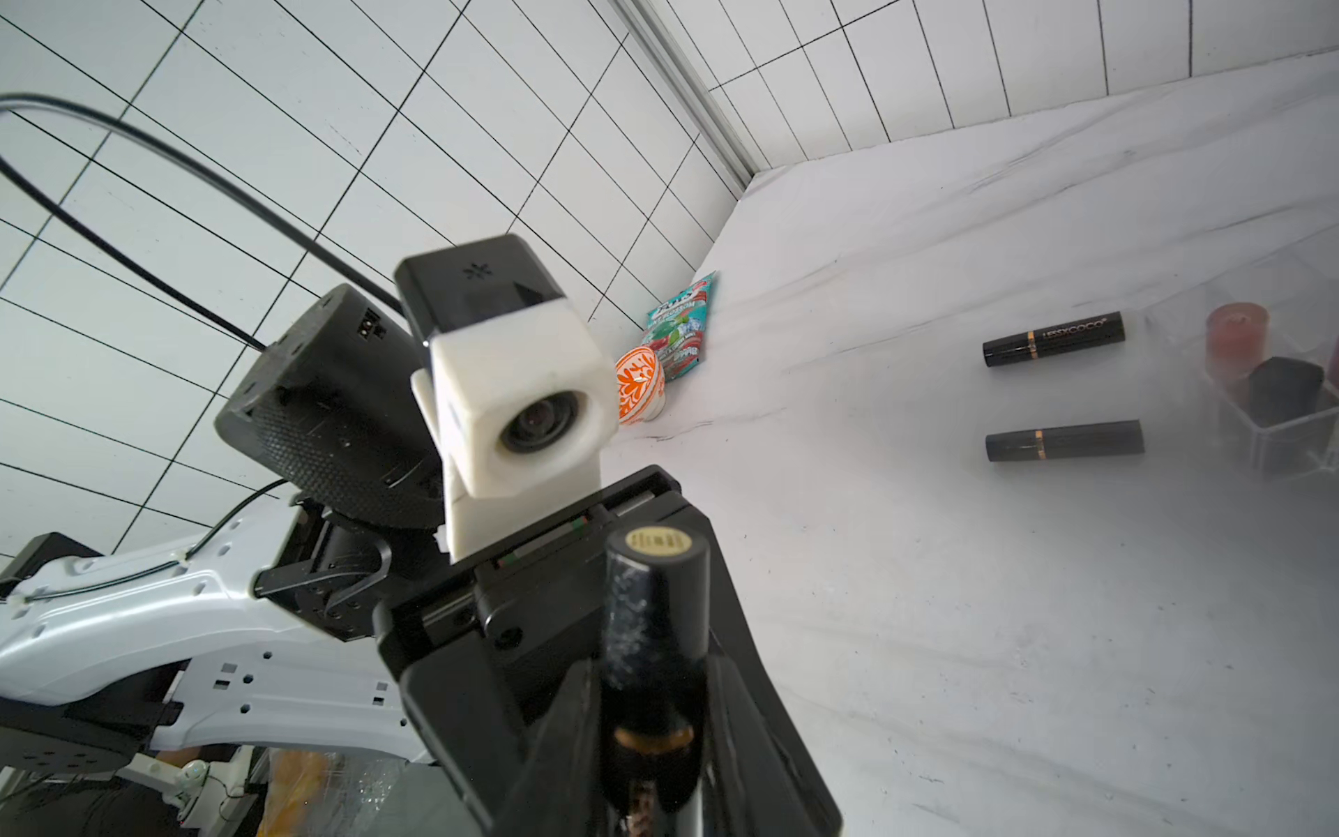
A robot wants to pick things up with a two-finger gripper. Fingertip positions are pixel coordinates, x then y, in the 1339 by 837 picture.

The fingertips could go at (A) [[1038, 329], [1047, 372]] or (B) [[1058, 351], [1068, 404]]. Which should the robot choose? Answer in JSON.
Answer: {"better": "A", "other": "finger_hits_object"}

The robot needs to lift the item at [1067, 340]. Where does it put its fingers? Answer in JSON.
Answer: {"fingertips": [[979, 364], [1133, 327]]}

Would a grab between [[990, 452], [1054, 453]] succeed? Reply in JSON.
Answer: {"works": false, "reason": "finger_hits_object"}

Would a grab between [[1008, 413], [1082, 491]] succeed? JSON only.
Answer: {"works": true}

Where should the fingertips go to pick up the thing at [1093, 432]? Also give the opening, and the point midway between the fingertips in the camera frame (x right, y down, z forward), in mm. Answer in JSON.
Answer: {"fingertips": [[1056, 423], [1064, 476]], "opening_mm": 39, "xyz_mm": [282, 20, 321]}

